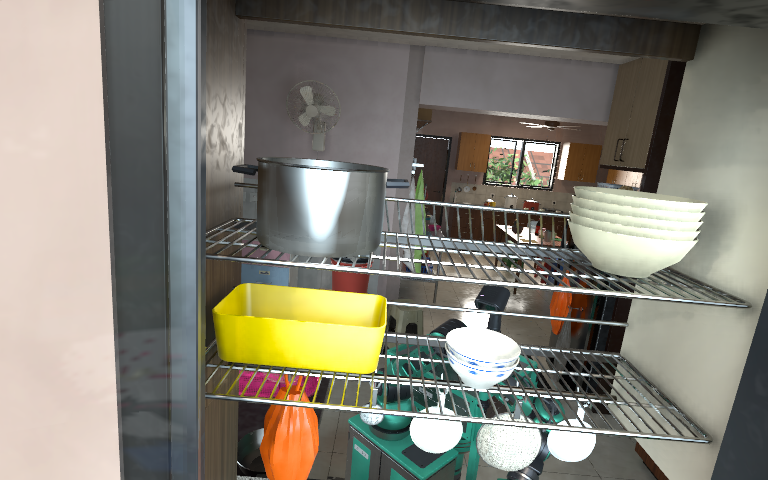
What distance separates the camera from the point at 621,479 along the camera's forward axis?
2.65 m

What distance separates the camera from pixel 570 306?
131.50 inches

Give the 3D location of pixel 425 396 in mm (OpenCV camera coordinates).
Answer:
(61, 231, 641)

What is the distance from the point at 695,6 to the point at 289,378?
2.691ft

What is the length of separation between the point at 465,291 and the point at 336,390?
3036 mm

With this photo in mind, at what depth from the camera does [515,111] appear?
355.7 centimetres

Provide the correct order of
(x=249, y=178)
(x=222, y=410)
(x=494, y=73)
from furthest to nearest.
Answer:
(x=249, y=178)
(x=494, y=73)
(x=222, y=410)

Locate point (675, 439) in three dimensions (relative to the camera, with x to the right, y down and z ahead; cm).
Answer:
(40.3, 27.6, 60.0)

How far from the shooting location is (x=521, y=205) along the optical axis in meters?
8.61

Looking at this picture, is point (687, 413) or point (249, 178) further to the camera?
point (249, 178)

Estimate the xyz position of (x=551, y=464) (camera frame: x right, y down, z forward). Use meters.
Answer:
(1.049, 1.406, 2.718)

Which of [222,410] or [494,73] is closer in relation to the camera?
[222,410]

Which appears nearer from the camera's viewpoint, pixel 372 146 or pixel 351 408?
pixel 351 408

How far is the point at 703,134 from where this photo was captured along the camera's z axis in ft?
2.24

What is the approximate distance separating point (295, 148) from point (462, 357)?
3286mm

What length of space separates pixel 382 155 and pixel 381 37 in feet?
2.98

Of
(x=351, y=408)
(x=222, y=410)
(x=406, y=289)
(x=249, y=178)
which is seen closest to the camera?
(x=351, y=408)

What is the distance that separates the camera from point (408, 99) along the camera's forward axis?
140.66 inches

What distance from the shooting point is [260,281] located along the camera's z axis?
11.644ft

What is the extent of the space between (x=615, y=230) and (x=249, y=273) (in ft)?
10.74

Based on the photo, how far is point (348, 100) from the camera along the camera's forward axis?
358.1cm

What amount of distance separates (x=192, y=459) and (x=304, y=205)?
12.23 inches

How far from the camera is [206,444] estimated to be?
2.802 ft
